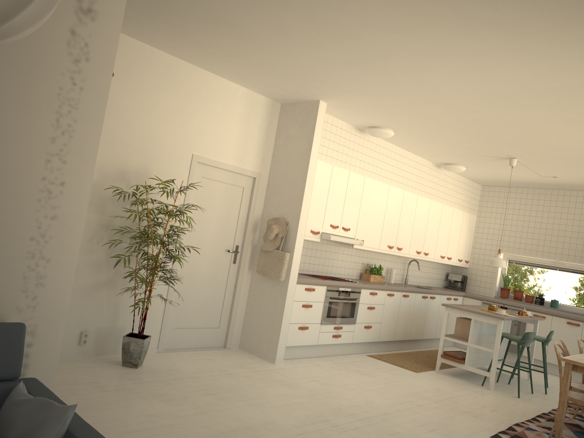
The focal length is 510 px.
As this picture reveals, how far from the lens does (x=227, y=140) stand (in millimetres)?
5448

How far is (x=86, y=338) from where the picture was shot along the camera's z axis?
4496mm

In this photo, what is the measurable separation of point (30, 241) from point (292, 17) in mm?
2290

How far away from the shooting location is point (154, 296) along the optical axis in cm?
499

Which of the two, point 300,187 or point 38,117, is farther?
point 300,187

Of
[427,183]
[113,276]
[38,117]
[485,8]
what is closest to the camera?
[38,117]

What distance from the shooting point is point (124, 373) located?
4.26 metres

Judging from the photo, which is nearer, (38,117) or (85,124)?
(38,117)

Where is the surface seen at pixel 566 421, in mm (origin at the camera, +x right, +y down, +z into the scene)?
(2722, 2051, 5023)

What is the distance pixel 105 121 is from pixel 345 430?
326 cm

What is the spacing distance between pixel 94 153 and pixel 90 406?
6.02 feet

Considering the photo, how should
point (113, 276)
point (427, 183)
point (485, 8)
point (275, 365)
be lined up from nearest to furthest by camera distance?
point (485, 8) → point (113, 276) → point (275, 365) → point (427, 183)

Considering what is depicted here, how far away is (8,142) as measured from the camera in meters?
2.36

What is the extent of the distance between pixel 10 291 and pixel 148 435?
132cm

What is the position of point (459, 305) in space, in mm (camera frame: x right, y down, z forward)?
(2149, 1164, 6493)

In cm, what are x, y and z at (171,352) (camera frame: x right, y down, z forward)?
(-123, 140, 516)

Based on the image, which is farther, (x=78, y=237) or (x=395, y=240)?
(x=395, y=240)

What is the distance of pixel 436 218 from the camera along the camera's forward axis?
8.17 m

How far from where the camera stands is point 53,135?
2497 mm

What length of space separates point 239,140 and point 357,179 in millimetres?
1817

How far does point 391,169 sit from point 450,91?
265 cm

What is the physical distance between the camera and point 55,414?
185cm

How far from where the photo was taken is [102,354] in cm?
464
